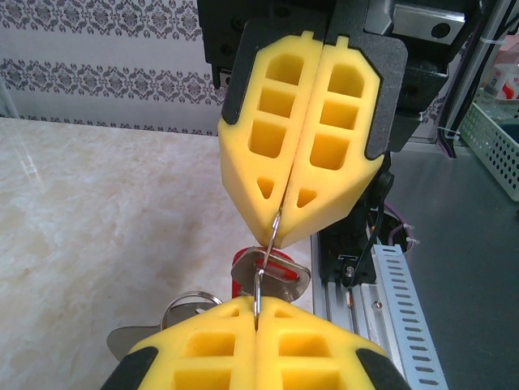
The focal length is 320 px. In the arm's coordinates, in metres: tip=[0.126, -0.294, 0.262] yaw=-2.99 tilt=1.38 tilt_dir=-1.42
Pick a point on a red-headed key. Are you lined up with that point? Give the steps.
Red-headed key: pixel (272, 272)
Going straight down, the gripper lands: below the picture
Gap right in the picture ≈ 0.005 m
Gap up in the picture ≈ 0.011 m
Picture right, in the arm's axes = (cos(yaw), sin(yaw)) = (cos(-2.99), sin(-2.99)) = (-0.989, -0.151)
Picture up, in the arm's axes = (-sin(yaw), cos(yaw)) = (0.151, -0.989)
Move = gap right * picture right + gap up * picture up = 0.005 * (-0.989, -0.151) + 0.011 * (0.151, -0.989) = (-0.003, -0.012) m
Goal = tip + move = (0.126, -0.294) + (-0.003, -0.012) = (0.123, -0.306) m
Length of the move = sqrt((-0.003)^2 + (-0.012)^2) = 0.012 m
Lined up (within 0.02 m)? 0.012 < 0.02, so yes
